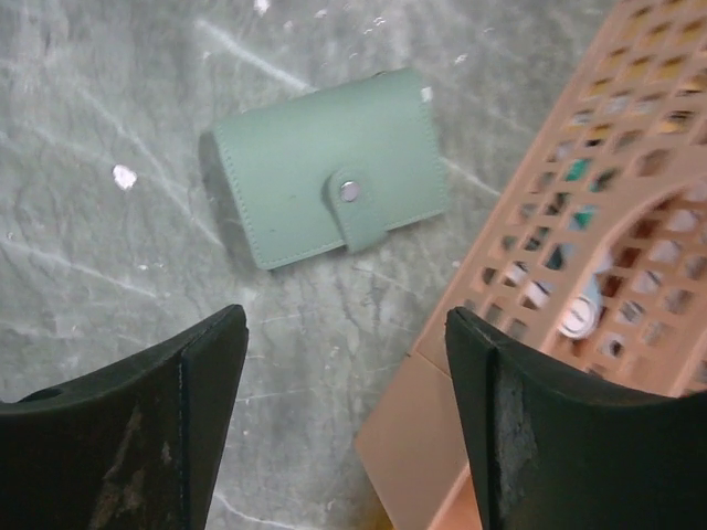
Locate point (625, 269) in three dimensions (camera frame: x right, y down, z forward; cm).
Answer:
(16.0, 0.5, 26.0)

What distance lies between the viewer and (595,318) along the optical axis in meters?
0.250

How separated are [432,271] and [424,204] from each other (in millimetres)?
45

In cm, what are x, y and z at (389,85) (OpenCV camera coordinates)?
(1.4, -8.8, 21.7)

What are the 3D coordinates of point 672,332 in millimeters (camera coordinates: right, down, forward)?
(157, 36, 218)

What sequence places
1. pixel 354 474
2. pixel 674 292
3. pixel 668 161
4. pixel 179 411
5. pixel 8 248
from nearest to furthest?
pixel 179 411 → pixel 668 161 → pixel 8 248 → pixel 674 292 → pixel 354 474

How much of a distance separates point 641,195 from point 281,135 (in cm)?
15.5

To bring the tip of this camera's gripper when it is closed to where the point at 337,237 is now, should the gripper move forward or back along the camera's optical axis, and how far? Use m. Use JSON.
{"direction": "forward", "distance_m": 0.066}

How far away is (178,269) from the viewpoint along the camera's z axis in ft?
0.702

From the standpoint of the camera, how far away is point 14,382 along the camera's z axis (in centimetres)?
20.0

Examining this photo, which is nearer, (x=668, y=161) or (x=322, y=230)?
(x=668, y=161)

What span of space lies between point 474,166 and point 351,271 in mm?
95

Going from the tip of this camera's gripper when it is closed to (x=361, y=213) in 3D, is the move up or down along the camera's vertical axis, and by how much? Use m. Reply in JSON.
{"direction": "up", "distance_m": 0.041}

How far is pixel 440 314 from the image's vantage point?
9.89 inches

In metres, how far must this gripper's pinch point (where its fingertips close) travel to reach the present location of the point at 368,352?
0.106

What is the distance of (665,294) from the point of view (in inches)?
9.15

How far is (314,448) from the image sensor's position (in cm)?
24.7

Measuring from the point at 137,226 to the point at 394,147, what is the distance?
131 mm

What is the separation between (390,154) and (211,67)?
9.5 cm

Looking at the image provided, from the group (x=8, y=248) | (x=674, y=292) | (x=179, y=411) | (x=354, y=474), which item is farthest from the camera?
(x=354, y=474)

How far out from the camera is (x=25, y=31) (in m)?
0.184

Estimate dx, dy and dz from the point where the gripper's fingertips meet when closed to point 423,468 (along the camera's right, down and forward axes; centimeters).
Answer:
(3.0, 7.5, 4.2)

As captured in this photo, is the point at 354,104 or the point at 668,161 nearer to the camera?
the point at 668,161

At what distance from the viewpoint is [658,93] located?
7.72 inches

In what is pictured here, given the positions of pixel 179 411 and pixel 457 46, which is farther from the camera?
pixel 457 46

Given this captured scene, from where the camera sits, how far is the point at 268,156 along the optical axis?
20.1 centimetres
